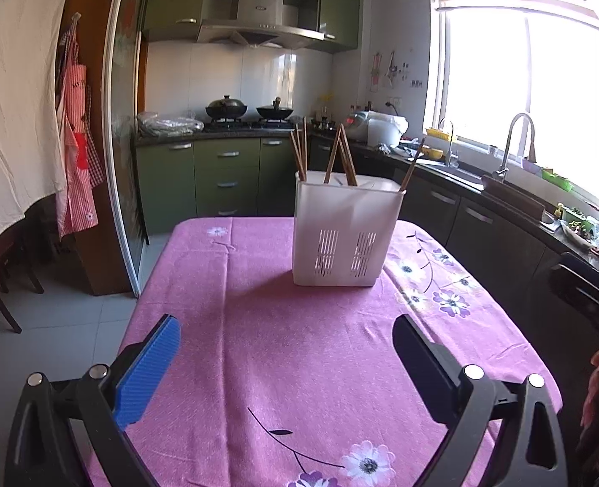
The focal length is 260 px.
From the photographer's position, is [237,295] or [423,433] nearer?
[423,433]

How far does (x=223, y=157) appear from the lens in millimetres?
1685

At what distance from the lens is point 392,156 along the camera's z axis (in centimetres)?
123.1

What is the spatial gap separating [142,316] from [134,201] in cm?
149.7

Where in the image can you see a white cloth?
[1, 129]

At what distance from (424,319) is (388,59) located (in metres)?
2.116

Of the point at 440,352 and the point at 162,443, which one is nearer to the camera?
the point at 440,352

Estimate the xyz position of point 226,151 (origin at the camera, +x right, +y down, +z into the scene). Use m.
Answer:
(-0.499, -0.639, 1.669)

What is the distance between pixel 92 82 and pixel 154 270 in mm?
1058

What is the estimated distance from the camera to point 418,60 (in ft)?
4.552

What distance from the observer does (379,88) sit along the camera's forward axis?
5.894 feet

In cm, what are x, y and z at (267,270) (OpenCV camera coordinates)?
(-5.2, 4.3, 41.7)

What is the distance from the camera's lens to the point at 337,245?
35.3cm

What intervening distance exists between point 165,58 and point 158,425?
237.9cm

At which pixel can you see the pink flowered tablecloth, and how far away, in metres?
(288, 370), 0.256 metres

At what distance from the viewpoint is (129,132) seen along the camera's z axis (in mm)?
1299

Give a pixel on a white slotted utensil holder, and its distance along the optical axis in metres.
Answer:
(345, 233), 0.344 metres

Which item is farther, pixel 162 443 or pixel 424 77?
pixel 424 77

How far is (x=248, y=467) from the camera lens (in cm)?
15.5

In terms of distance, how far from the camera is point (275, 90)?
208.0 cm
